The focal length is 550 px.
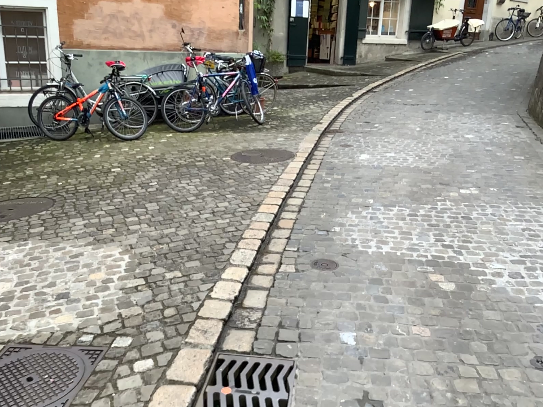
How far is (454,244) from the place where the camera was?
3742mm

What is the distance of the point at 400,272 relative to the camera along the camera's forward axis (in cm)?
334

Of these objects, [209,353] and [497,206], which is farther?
[497,206]

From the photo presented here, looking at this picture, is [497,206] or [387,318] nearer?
[387,318]

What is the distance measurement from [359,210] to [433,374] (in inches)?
81.0

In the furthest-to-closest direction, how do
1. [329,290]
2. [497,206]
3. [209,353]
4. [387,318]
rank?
[497,206] > [329,290] > [387,318] > [209,353]

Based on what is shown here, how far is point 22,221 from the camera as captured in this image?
426cm

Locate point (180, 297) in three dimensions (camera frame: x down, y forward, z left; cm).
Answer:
(51, 295, 49)

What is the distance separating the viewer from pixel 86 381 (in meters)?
2.30

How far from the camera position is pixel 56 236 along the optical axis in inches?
154

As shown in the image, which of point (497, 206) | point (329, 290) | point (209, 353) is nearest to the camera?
point (209, 353)

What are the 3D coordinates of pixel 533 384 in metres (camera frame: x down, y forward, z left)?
(0.78, 2.35, -1.12)

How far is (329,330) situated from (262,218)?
60.7 inches

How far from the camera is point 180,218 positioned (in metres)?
4.16

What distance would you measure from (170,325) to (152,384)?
0.45 meters

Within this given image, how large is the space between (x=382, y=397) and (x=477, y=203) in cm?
269

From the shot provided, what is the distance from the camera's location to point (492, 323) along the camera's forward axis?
2.80 meters

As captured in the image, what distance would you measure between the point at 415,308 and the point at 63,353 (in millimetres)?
1794

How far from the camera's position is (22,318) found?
9.26 ft

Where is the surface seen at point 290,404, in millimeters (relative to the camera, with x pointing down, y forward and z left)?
(818, 2209, -78)

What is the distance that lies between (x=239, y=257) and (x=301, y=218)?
873mm

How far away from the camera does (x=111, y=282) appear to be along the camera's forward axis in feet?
10.4
